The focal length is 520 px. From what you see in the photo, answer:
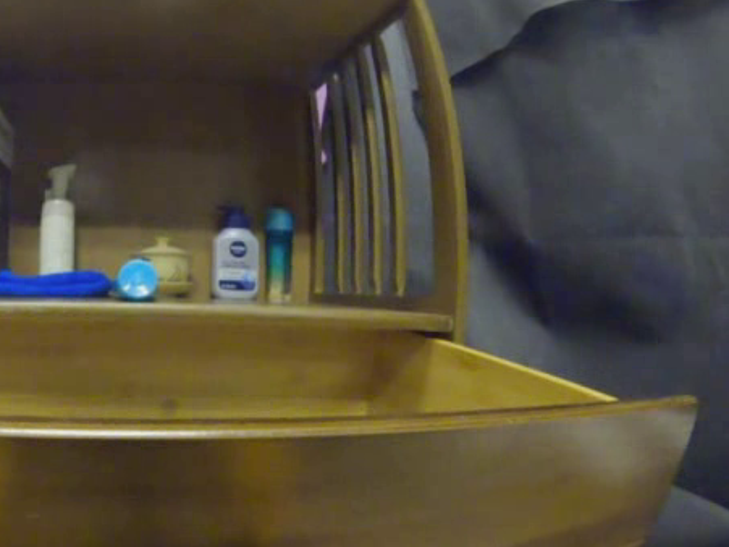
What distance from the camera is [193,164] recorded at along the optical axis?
69.8cm

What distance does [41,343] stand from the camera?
1.199ft

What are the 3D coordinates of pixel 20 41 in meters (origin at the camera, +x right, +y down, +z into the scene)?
(-0.360, -0.352, 0.475)

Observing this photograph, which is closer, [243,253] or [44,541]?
[44,541]

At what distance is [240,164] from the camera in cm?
72.8

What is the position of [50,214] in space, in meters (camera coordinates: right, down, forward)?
(-0.381, -0.099, 0.567)

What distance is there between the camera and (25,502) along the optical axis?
9.6cm

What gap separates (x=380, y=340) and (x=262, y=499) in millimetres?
368

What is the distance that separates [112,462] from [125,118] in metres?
0.686

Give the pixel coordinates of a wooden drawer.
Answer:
(115,494)

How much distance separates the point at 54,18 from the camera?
1.472 ft

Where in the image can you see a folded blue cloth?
(47, 284)

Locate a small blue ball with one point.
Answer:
(136,280)

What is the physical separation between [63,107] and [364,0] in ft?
1.482

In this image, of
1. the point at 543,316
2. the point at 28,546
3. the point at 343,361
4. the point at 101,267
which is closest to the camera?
the point at 28,546

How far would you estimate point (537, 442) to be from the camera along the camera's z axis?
171 millimetres

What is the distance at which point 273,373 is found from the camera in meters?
0.456

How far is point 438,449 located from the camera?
0.494 ft

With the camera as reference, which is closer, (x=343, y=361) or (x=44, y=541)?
(x=44, y=541)

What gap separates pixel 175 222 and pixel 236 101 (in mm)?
240
